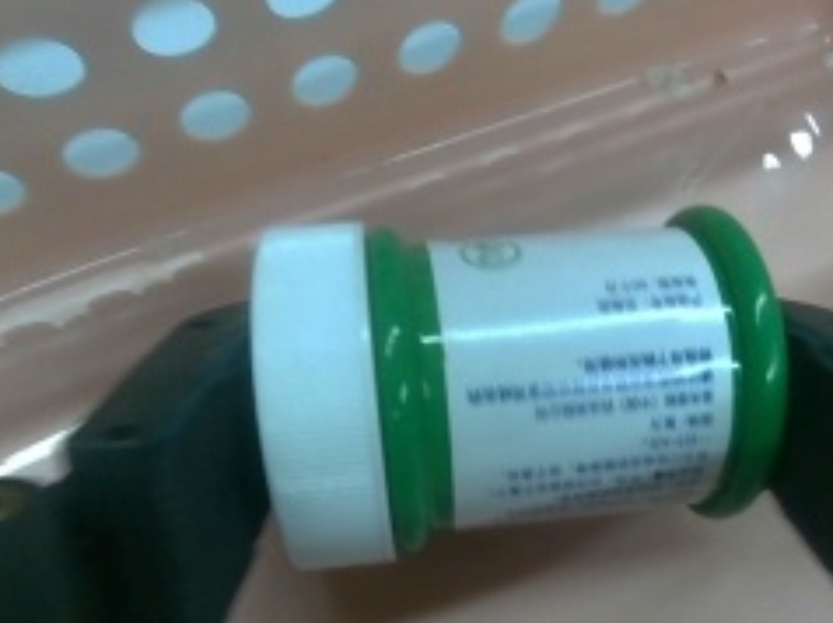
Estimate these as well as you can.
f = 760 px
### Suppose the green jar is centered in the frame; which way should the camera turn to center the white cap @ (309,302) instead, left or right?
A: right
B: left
B

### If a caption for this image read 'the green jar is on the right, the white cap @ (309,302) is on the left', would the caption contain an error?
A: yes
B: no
B

